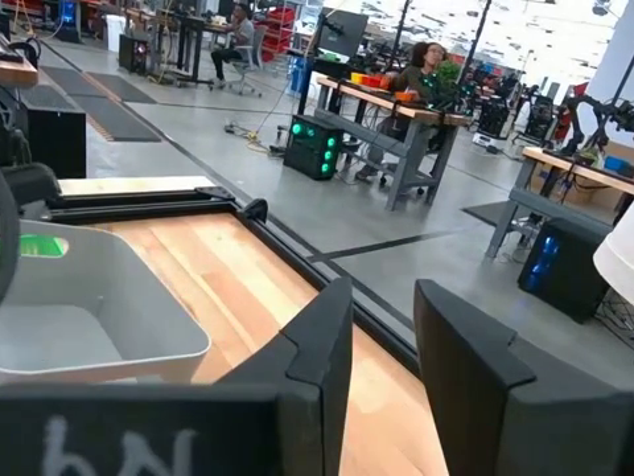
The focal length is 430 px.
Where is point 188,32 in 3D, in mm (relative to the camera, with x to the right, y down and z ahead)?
(-1710, -2739, 5675)

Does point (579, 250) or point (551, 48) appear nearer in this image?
point (579, 250)

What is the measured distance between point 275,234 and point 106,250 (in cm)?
34.6

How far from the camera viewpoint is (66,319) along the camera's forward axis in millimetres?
491

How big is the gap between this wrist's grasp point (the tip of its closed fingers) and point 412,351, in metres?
0.490

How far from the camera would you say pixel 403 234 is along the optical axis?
3641 mm

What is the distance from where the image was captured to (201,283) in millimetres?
638

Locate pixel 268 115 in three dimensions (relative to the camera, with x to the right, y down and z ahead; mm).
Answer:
(-642, -1649, 5729)

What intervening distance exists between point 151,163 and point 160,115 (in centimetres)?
162.3

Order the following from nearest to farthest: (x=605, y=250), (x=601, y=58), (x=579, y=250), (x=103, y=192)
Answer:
(x=605, y=250) < (x=103, y=192) < (x=579, y=250) < (x=601, y=58)

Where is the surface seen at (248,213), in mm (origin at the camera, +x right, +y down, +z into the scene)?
(-134, -49, 852)

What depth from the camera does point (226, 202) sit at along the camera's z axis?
2.903 ft

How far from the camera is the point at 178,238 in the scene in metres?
0.746

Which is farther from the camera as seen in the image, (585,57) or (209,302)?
(585,57)

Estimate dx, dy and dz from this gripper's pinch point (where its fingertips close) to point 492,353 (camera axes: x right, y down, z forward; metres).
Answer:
(0.013, 0.001, -0.041)

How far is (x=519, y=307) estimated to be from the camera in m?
2.928

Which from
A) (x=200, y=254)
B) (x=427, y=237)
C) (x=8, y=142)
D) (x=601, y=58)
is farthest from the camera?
(x=601, y=58)

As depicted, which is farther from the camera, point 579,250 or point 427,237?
point 427,237

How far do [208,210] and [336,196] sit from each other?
10.972 ft

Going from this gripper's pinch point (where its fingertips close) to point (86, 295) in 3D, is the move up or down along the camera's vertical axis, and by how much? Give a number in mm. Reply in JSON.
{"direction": "down", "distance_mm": 49}

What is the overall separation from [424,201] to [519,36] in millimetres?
2414

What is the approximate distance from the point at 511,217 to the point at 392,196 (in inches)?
44.11

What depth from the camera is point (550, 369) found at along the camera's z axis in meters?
0.062

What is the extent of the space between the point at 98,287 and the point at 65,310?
0.044m

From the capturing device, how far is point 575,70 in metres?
4.692

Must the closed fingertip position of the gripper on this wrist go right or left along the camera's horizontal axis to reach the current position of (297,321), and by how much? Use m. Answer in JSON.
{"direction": "left", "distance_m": 0.019}

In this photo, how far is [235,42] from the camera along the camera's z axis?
5.596 m
